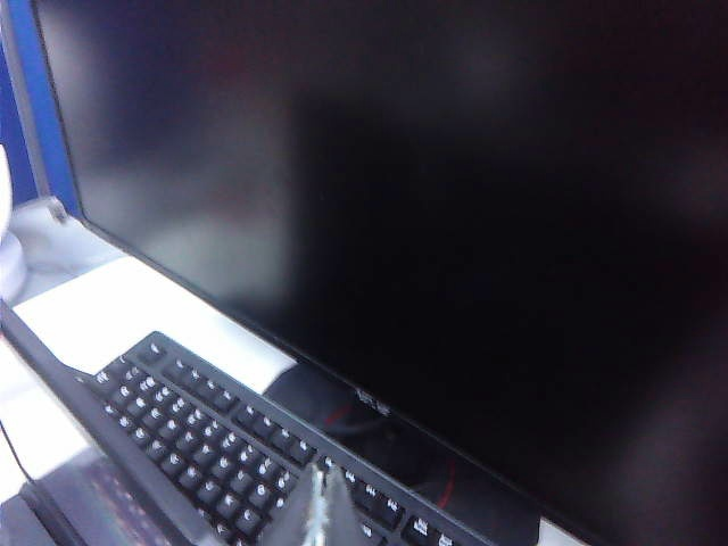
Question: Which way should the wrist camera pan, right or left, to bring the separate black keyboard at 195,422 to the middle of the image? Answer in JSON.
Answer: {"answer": "left"}

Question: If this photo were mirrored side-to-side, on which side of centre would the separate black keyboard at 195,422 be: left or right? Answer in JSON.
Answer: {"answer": "right"}

